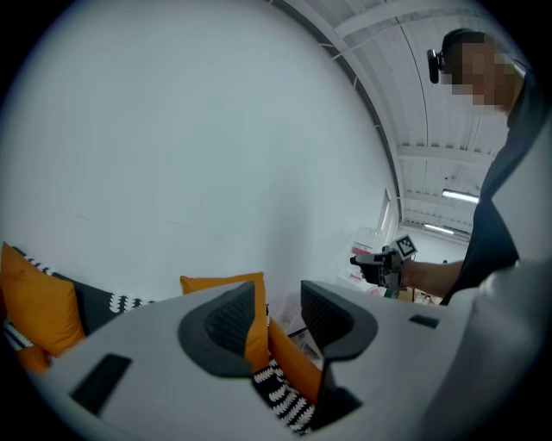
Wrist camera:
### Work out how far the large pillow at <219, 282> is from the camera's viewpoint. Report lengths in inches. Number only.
19.2

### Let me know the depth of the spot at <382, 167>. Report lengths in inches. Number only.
62.9

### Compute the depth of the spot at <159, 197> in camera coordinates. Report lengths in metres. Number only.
0.350

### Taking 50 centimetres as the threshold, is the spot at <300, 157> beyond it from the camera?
Yes

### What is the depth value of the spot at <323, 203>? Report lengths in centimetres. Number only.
85.1

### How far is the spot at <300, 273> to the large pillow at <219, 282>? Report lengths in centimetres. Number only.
56.3

